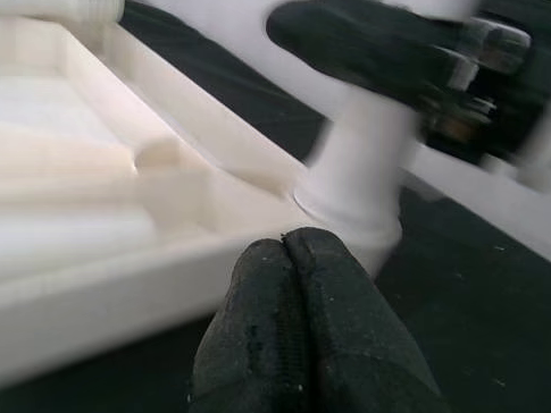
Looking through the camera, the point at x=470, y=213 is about 0.409 metres away.
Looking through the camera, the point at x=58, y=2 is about 0.331 metres away.
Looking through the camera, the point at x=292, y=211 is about 0.234 metres away.
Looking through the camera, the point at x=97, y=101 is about 0.333 metres away.
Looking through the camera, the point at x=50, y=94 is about 0.338 metres away.
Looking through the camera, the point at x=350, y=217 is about 0.224 metres away.
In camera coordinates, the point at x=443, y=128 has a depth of 0.177 metres.
